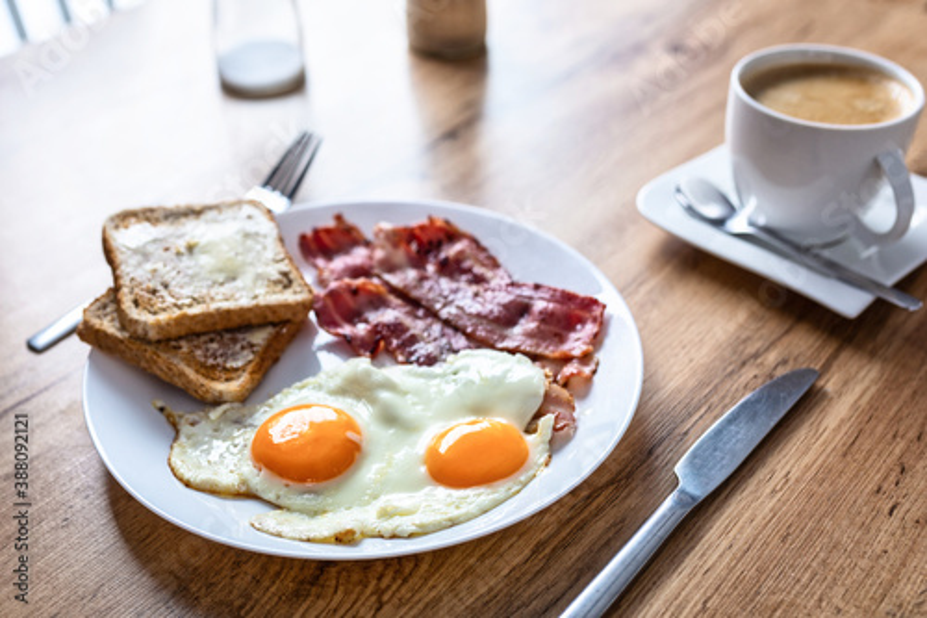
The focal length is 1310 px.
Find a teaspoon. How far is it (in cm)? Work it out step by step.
Location: (742, 227)
Edge pixels: (675, 190), (918, 309)
Size in the image = √((918 - 675)² + (309 - 190)²) = 271 px
True size ≈ 14.2 cm
Depth = focal length · true size / size in the image = 1310 · 14.2 / 271 = 68.6 cm
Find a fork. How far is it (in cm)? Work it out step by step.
Location: (260, 193)
Edge pixels: (30, 346), (319, 141)
Size in the image = √((319 - 30)² + (346 - 141)²) = 354 px
True size ≈ 19.7 cm
Depth = focal length · true size / size in the image = 1310 · 19.7 / 354 = 72.9 cm
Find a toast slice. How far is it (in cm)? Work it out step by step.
Location: (193, 353)
Edge pixels: (78, 334), (271, 364)
Size in the image = √((271 - 78)² + (364 - 334)²) = 195 px
True size ≈ 8.9 cm
Depth = focal length · true size / size in the image = 1310 · 8.9 / 195 = 59.8 cm
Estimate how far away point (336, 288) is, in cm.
63.8
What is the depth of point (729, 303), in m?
0.653
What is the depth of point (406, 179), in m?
0.753
